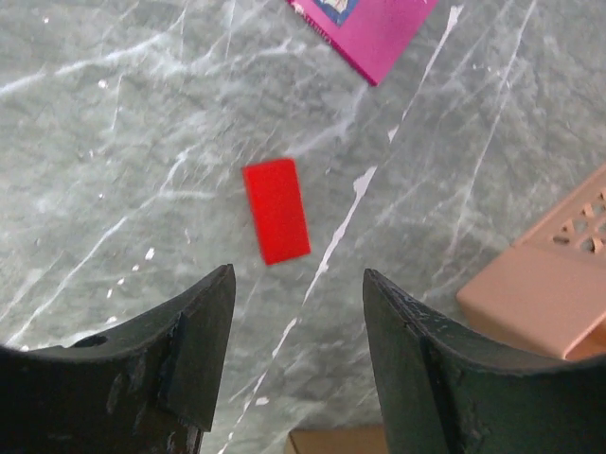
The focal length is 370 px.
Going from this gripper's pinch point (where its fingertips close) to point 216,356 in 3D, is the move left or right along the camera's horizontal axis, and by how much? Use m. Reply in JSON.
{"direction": "left", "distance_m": 0.029}

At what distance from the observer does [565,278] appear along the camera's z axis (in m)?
0.25

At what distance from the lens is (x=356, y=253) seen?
0.826ft

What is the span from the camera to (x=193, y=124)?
0.646 feet

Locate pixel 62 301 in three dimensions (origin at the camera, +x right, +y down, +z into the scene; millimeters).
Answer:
(-128, 38, 196)

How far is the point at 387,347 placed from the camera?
103 millimetres

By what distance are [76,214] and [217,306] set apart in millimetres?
118

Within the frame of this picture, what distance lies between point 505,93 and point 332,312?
7.80 inches

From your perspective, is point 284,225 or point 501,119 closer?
point 284,225

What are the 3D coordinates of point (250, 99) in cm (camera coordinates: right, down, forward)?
(-2.8, -7.2, 20.4)

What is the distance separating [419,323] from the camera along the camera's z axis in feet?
0.30

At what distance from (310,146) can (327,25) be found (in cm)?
6.7

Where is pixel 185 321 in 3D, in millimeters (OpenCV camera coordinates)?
(-28, 22, 90)

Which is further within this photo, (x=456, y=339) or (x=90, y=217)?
(x=90, y=217)

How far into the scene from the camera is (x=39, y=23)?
6.50 inches

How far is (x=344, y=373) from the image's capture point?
0.27 m

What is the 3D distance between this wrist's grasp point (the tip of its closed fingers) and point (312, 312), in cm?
10.8

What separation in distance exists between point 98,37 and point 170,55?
33mm

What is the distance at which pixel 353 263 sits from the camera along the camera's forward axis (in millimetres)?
252

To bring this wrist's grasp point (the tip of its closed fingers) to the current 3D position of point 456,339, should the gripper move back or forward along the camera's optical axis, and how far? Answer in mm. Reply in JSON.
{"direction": "back", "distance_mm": 66}

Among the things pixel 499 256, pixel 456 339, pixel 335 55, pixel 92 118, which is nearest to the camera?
pixel 456 339

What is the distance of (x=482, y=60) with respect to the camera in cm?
24.9

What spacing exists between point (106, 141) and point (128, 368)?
158mm

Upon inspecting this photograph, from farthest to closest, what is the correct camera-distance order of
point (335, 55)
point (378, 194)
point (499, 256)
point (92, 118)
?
point (499, 256) > point (378, 194) > point (335, 55) > point (92, 118)

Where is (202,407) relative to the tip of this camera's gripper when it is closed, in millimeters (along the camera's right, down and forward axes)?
(-30, 32, -44)

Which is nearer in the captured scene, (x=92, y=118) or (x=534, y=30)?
(x=92, y=118)

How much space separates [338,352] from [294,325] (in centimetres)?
4.3
